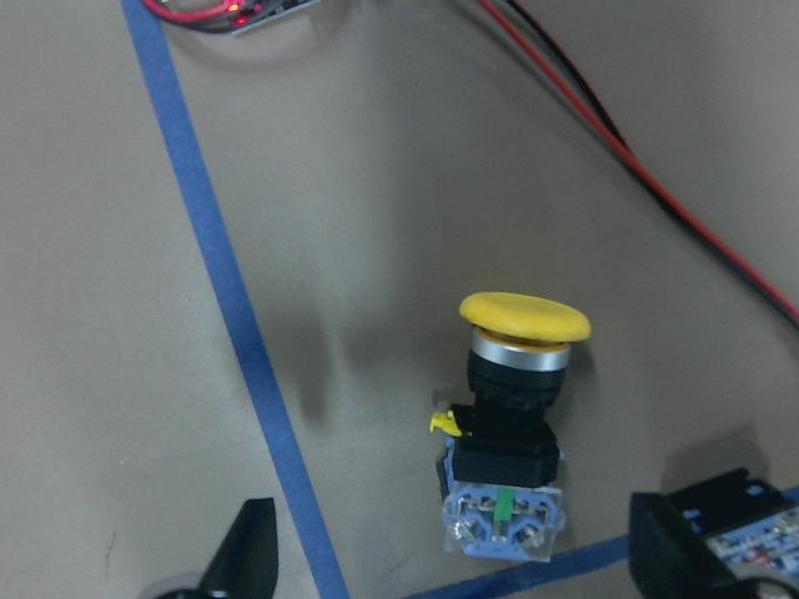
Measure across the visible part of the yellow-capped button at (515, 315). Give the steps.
Actual size ≈ 3.8 cm
Edges: (460, 304), (590, 330)
Apparent size = √((590 - 460)² + (330 - 304)²) = 133 px
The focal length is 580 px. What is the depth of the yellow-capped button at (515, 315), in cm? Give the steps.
Distance = focal length × actual size / apparent size = 580 × 3.8 / 133 = 16.6 cm
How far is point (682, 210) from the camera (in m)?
0.190
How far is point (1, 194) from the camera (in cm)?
18.4
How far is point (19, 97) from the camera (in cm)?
18.1
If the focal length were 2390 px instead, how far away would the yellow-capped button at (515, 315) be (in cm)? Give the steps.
Distance = focal length × actual size / apparent size = 2390 × 3.8 / 133 = 68.3 cm
